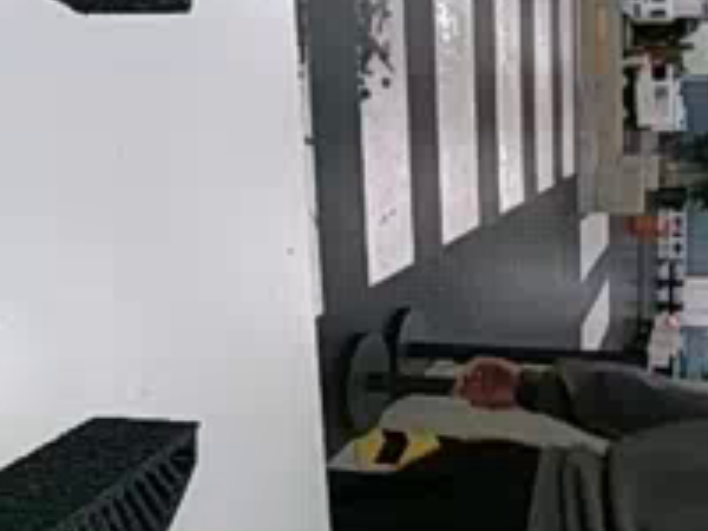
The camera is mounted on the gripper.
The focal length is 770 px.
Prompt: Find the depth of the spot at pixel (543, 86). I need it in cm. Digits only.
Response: 487.7

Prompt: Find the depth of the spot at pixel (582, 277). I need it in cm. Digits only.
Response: 657.2

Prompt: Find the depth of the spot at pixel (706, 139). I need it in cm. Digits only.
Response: 973.3

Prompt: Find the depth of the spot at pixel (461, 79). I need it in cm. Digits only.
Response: 337.1

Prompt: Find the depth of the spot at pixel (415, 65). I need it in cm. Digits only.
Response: 287.1

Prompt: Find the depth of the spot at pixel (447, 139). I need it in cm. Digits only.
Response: 323.8

